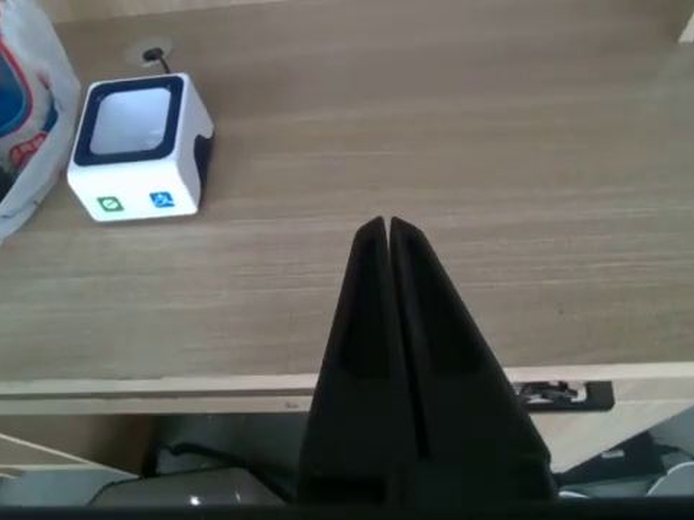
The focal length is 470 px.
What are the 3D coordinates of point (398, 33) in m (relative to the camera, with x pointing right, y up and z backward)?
(0.061, 0.268, -0.557)

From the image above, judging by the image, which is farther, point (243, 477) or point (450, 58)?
point (243, 477)

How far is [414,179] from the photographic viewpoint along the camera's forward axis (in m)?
0.428

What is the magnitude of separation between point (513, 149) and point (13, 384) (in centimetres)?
46.2

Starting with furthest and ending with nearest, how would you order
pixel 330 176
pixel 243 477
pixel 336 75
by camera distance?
1. pixel 243 477
2. pixel 336 75
3. pixel 330 176

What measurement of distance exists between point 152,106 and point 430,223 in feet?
0.865

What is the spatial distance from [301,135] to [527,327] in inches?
10.93

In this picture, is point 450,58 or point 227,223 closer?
point 227,223

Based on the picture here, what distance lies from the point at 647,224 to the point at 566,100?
159mm

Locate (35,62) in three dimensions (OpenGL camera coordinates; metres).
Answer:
(-0.309, 0.196, -0.463)

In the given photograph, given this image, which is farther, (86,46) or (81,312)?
(86,46)

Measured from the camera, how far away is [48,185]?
444 millimetres

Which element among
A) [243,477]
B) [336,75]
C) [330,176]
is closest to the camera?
[330,176]

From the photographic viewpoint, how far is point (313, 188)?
16.94 inches

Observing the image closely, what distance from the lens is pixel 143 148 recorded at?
391 mm

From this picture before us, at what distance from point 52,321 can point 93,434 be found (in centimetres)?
62.3

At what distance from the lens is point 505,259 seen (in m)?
0.377

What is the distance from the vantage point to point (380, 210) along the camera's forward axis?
1.352 ft

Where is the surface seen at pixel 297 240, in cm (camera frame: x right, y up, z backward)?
(-4.2, 1.7, -40.0)

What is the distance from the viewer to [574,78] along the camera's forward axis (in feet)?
1.603

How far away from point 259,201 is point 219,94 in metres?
0.168

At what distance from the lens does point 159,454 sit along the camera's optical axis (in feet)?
3.286

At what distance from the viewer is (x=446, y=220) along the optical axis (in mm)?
401
